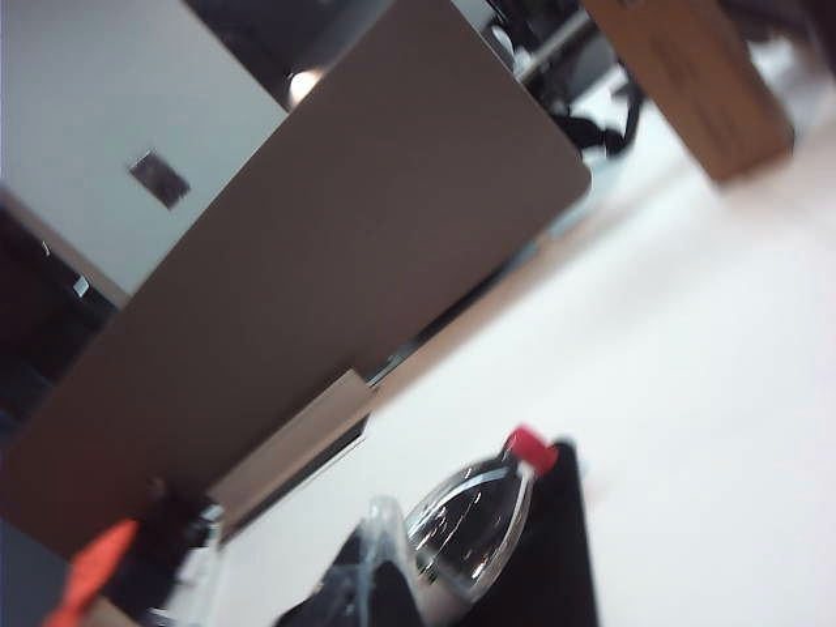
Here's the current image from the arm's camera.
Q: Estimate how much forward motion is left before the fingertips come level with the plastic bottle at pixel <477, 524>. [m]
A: 0.176 meters
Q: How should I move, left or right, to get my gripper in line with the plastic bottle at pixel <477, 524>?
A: right
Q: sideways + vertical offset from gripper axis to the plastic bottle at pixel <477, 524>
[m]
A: right by 0.036 meters, then down by 0.214 meters
